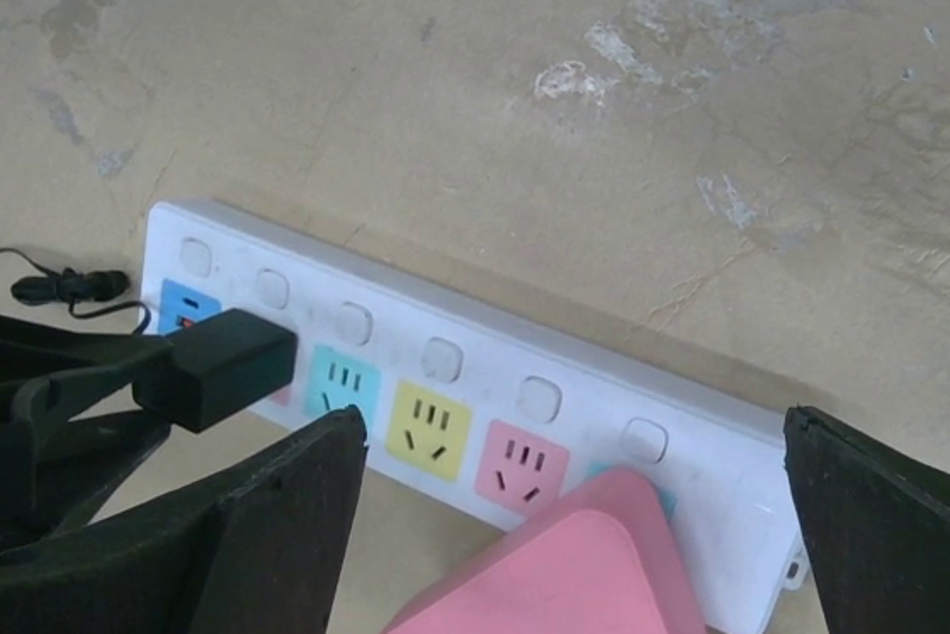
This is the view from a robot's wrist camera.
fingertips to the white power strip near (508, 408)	13.4 centimeters
